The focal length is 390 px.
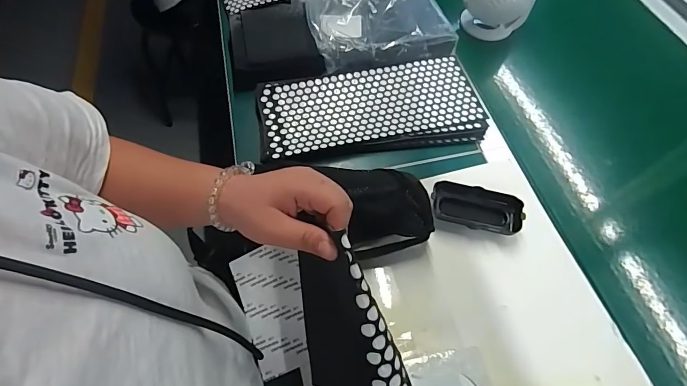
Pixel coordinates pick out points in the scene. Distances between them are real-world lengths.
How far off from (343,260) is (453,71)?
0.46 m

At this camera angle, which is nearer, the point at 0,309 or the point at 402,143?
the point at 0,309

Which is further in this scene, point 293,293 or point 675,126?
point 675,126

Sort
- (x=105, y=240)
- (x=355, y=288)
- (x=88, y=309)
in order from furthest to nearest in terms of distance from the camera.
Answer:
1. (x=355, y=288)
2. (x=105, y=240)
3. (x=88, y=309)

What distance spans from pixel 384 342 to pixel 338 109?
0.38 meters

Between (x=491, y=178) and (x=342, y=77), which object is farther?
(x=342, y=77)

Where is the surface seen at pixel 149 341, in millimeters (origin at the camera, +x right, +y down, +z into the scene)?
(-107, 81, 216)

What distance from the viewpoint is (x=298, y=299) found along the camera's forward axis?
1.448 ft

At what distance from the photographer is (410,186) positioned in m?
0.44

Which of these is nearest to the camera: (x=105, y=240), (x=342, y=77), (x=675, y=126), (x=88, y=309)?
(x=88, y=309)

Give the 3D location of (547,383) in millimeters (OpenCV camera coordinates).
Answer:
(212, 197, 429)

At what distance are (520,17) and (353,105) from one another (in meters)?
0.34

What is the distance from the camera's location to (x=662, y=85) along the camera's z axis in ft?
2.63

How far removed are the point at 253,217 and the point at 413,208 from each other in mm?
220

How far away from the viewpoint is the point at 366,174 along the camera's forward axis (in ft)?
1.47

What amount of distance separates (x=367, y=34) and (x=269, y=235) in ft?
1.39

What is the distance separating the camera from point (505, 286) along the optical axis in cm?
47.6

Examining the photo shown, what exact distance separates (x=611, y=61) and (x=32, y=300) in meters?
1.07

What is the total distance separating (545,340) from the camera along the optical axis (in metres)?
0.45

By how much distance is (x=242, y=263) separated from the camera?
0.46m

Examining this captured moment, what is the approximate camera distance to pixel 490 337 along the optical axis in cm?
45.0

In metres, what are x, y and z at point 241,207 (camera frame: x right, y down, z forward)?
(-0.078, 0.011, 0.297)

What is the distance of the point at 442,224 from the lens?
503mm
